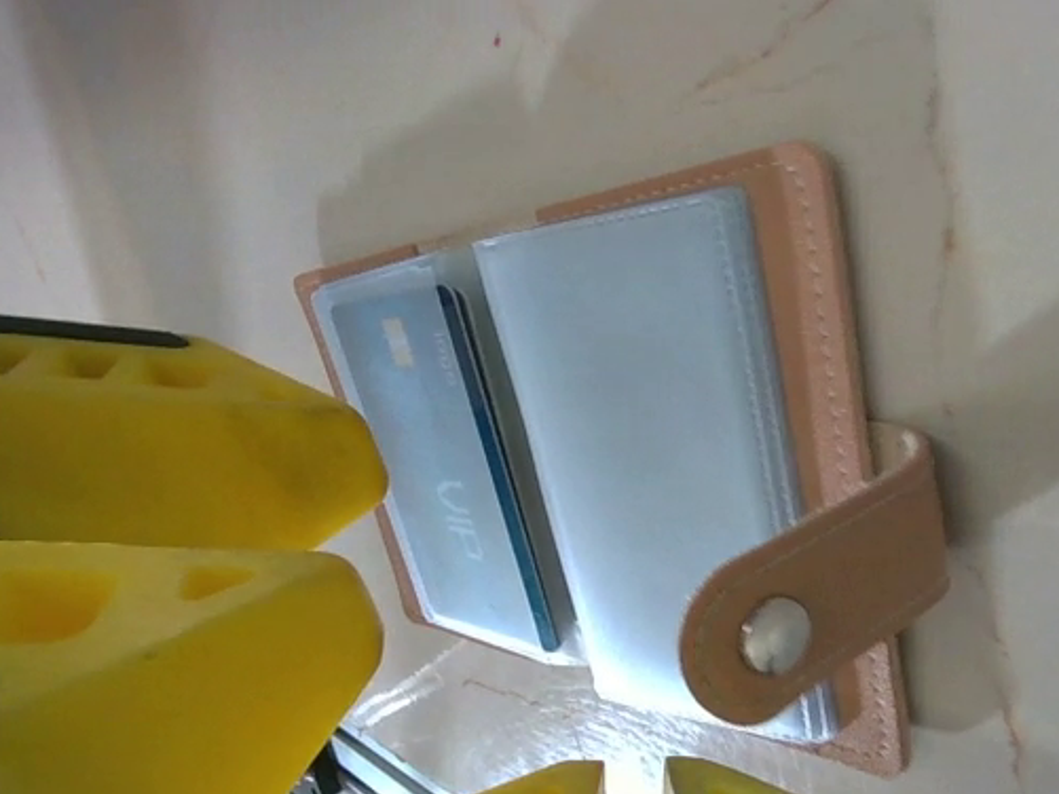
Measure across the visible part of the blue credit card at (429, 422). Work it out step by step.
Actual size ≈ 9.2 cm
Edge pixels: (379, 272), (502, 641)
Apparent size = √((502 − 379)² + (641 − 272)²) = 389 px
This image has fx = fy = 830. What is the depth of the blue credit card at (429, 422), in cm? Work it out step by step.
Depth = focal length × actual size / apparent size = 830 × 9.2 / 389 = 19.6 cm
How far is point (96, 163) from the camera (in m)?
0.305
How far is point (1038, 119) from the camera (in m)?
0.093
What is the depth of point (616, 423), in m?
0.148
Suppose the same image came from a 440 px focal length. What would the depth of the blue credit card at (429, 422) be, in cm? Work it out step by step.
Depth = focal length × actual size / apparent size = 440 × 9.2 / 389 = 10.4 cm
